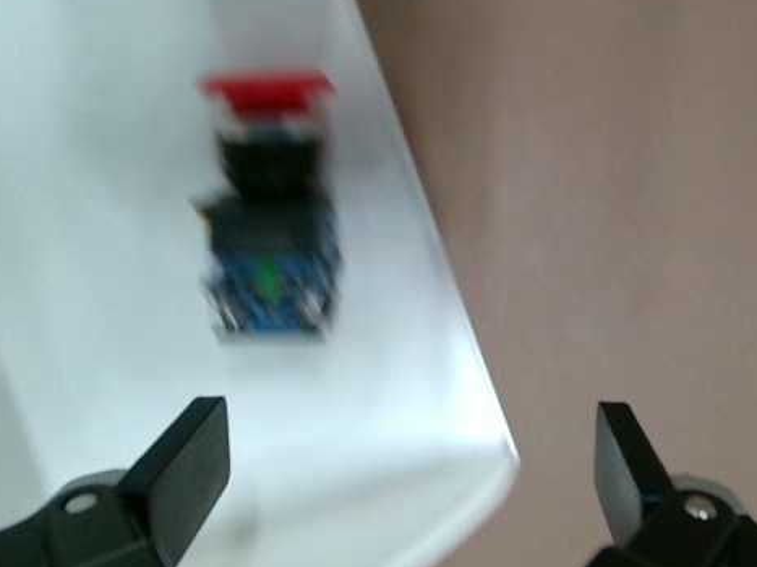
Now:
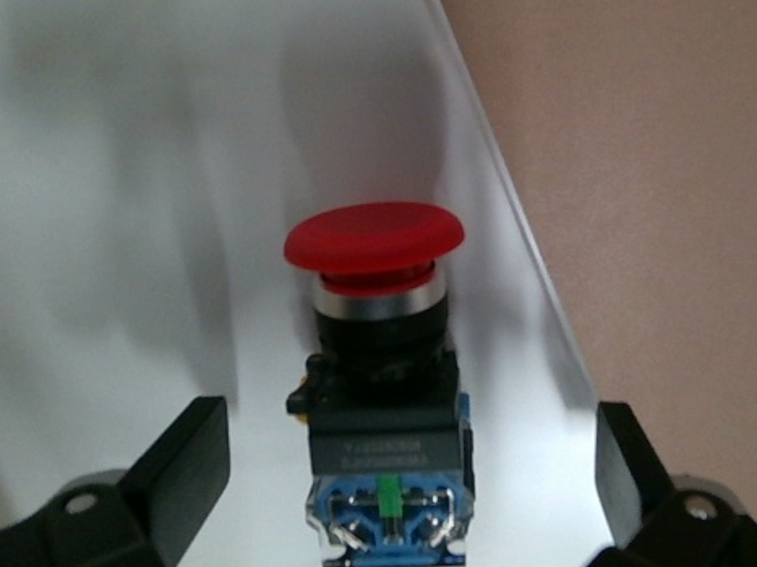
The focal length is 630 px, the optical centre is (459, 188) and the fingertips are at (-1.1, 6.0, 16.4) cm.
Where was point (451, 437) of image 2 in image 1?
[314, 231]
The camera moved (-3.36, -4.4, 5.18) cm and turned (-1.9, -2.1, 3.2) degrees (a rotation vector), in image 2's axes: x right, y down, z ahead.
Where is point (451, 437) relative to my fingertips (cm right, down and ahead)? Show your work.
In image 1: (314, 231)
Lens distortion: small
Corrected for the turn = (314, 231) rotated by (1.9, 2.1, -3.2) degrees = (340, 217)
Shift in y = 217 - 437 = -220 px
Pixels from centre = 217 - 188 = 29 px
Depth = (focal length · move down - pixels from centre · move ahead) / shift = (630 · (-4.4) - 29 · 5.18) / (-220) = (-2772 - 150.22) / (-220) = -2922.22 / (-220) = 13.3 cm
Right of the camera = (x - centre x) · depth / focal length = (451 - 459) · 13.3 / 630 = -0.2 cm
Down from the camera = (y - centre y) · depth / focal length = (437 - 188) · 13.3 / 630 = 5.3 cm
From the fingertips = (right, down, depth) - fingertips = (-0.2, 5.3, 13.3) - (-1.1, 6.0, 16.4) = (0.9, -0.7, -3.1) cm
Would the fingertips close on that exact spot? maybe
